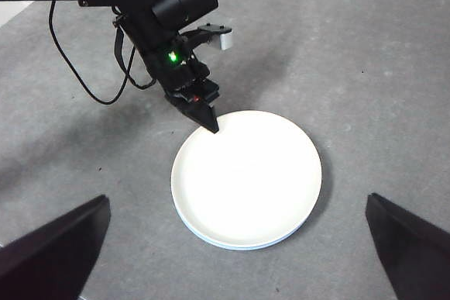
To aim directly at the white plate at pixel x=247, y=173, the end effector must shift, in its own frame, down.
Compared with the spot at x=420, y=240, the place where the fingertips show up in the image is higher.
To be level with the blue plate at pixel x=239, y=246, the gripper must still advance 23.7 cm.
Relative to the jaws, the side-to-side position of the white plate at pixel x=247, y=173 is 1.4 cm right.
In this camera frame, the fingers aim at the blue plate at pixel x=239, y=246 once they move down.
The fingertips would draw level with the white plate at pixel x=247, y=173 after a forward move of 33.7 cm.
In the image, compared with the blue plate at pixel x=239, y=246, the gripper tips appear higher.
